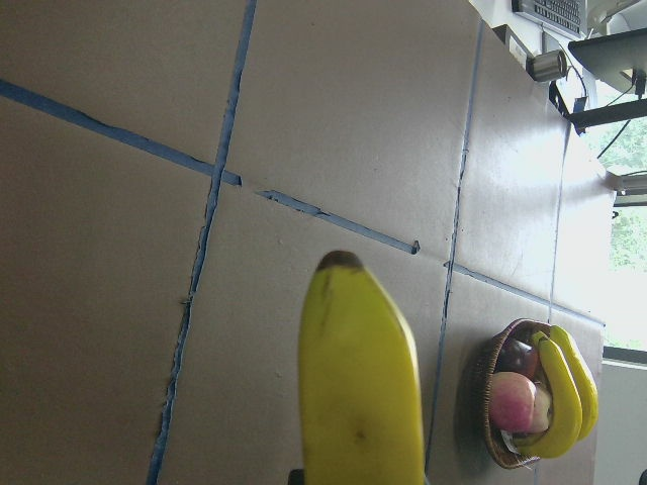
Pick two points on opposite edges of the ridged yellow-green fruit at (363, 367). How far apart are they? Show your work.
True span ≈ 3.1 cm
Opposite edges: (299, 371), (416, 365)
Apparent span = √((416 - 299)² + (371 - 365)²) = 117 px
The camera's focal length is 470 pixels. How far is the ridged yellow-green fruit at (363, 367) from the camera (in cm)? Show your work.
Depth = focal length × true span / apparent span = 470 × 3.1 / 117 = 12.5 cm
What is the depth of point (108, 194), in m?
0.335
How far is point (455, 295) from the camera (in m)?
0.679
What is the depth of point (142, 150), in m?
0.352
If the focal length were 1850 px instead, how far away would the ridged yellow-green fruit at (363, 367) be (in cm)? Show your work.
Depth = focal length × true span / apparent span = 1850 × 3.1 / 117 = 49.0 cm
